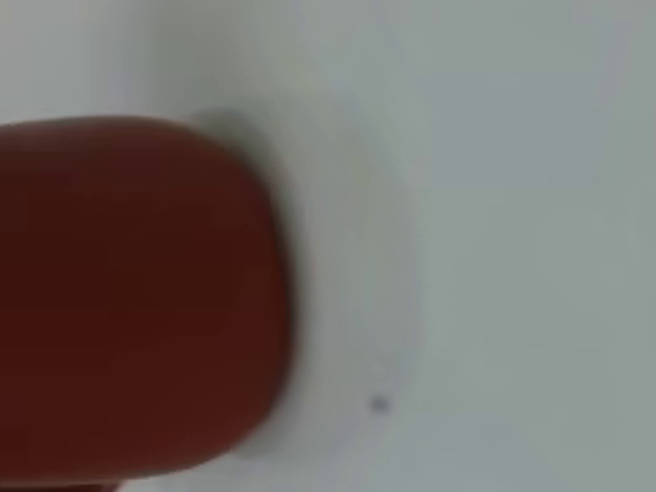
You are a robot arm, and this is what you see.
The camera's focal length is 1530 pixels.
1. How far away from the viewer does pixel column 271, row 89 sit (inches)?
About 14.9 inches.
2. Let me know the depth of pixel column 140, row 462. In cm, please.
37.0 centimeters from the camera.
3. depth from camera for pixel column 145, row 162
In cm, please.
That's 37.0 centimeters.
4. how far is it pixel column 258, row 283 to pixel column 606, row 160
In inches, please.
Just about 4.6 inches.
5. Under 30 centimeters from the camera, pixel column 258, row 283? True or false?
false
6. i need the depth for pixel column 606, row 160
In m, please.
The depth is 0.277 meters.
